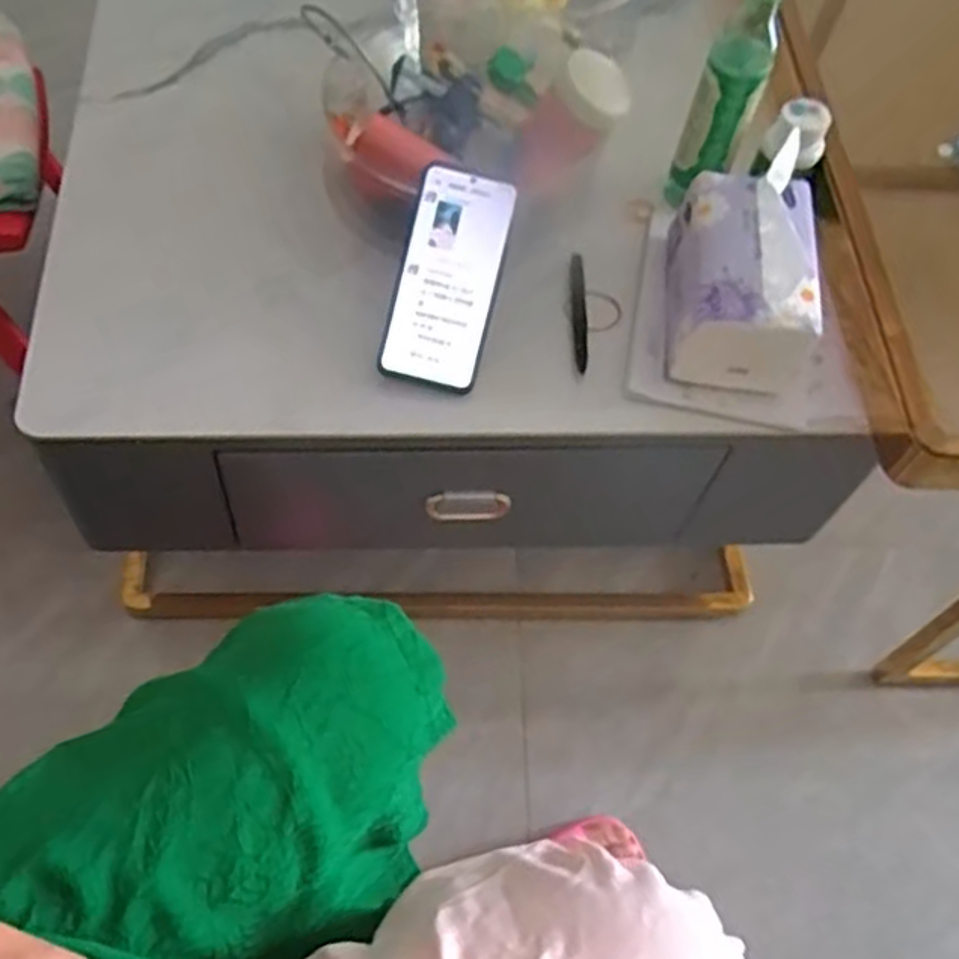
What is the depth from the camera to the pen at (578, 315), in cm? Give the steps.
Edges: (574, 254), (582, 376)
Real span across the line of sight ≈ 10.0 cm
Span in pixels = √((582 - 574)² + (376 - 254)²) = 122 px
Focal length ≈ 880 px
Depth = focal length · real span / span in pixels = 880 · 10.0 / 122 = 72.1 cm
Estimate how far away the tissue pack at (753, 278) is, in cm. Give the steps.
Edges: (789, 130), (789, 390)
Real span across the line of sight ≈ 19.7 cm
Span in pixels = 390 - 130 = 260 px
Depth = focal length · real span / span in pixels = 880 · 19.7 / 260 = 66.7 cm
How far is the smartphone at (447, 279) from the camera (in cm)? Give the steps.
Edges: (473, 174), (422, 384)
Real span across the line of sight ≈ 16.7 cm
Span in pixels = √((473 - 422)² + (384 - 174)²) = 216 px
Depth = focal length · real span / span in pixels = 880 · 16.7 / 216 = 68.0 cm
